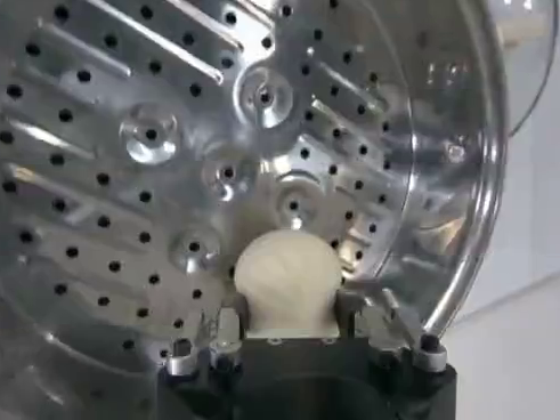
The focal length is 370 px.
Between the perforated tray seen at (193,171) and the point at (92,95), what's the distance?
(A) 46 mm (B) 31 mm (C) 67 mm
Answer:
C
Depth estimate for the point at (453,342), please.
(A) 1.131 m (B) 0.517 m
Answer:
B
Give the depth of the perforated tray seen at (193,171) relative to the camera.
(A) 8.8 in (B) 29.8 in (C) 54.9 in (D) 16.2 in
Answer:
A
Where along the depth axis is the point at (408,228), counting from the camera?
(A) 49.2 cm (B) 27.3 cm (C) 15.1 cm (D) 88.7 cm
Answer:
B
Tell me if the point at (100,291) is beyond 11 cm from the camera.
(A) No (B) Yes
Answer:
B
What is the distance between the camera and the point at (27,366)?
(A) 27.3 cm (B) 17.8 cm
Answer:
B
